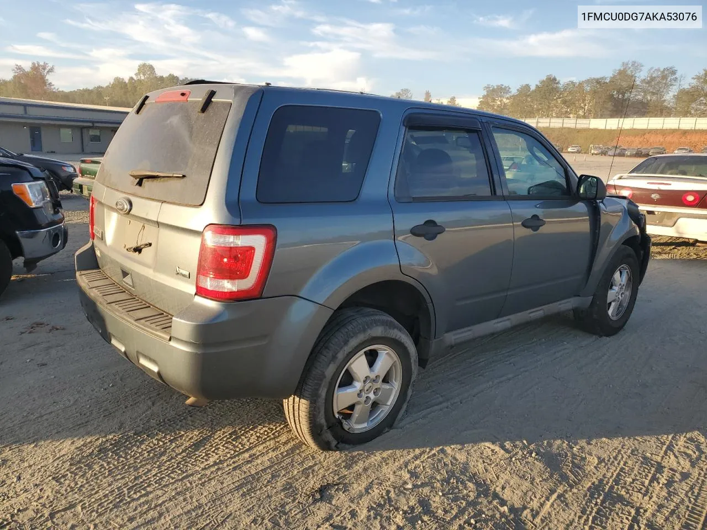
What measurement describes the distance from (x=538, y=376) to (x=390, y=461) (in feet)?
5.50

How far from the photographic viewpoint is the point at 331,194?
9.26 ft

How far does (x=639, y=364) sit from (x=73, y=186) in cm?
1352

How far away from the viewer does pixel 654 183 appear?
8320 millimetres

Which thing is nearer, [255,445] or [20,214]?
[255,445]

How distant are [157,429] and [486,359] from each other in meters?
2.54

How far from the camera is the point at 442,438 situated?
321 centimetres

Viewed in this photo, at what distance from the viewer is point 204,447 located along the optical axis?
3029 millimetres

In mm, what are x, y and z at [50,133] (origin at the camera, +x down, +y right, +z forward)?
(-9676, -22347, 39906)

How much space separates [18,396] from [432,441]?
8.66 ft

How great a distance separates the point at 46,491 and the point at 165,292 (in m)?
1.10

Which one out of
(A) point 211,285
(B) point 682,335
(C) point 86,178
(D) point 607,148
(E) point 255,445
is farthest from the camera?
(D) point 607,148

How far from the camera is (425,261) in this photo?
3.18m

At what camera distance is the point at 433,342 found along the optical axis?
136 inches

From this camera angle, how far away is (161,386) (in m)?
3.67

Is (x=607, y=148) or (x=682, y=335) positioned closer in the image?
(x=682, y=335)

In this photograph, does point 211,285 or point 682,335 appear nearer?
point 211,285

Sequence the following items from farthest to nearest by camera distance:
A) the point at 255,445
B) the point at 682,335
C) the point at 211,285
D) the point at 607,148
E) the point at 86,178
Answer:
the point at 607,148
the point at 86,178
the point at 682,335
the point at 255,445
the point at 211,285

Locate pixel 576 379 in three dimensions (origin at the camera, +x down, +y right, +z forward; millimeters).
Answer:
(865, 1694, 4102)

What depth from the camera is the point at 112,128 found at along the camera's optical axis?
140ft

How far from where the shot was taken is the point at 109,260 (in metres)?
3.30

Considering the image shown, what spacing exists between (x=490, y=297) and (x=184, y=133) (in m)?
2.23

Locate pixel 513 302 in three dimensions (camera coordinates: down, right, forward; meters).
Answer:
(0.27, 1.17, 3.94)
